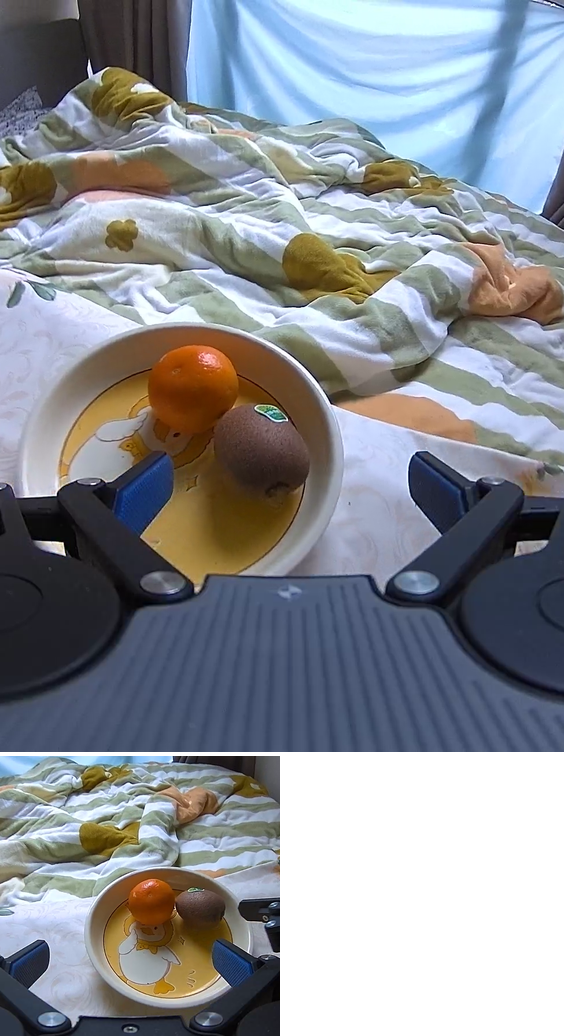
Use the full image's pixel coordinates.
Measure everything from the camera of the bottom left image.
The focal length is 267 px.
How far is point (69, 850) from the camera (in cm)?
69.8
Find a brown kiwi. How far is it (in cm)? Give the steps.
Position in the image: (200, 908)
Opposite edges: (175, 904), (224, 914)
Size in the image = √((224 − 175)² + (914 − 904)²) = 50 px
Actual size ≈ 6.1 cm
Depth = focal length × actual size ÷ size in the image = 267 × 6.1 ÷ 50 = 32.6 cm
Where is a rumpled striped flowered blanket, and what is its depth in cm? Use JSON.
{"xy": [45, 832], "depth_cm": 73.1}
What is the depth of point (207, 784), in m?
0.936
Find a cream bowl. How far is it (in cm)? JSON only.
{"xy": [95, 940], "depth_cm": 29.4}
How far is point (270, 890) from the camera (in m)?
0.372
